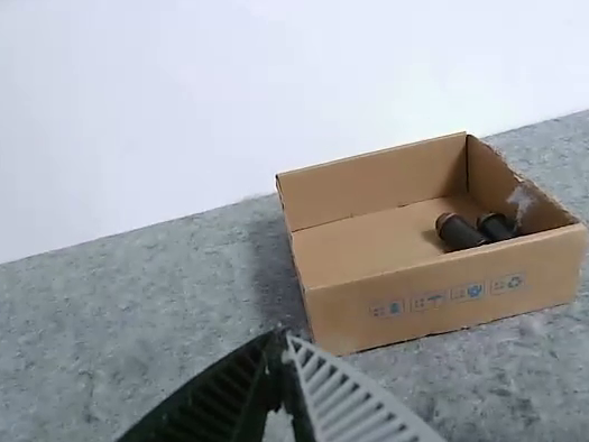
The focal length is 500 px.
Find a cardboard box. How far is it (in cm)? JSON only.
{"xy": [379, 279], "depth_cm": 25.8}
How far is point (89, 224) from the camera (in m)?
0.460
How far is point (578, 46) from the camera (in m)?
0.462
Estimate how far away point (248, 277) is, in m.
0.367
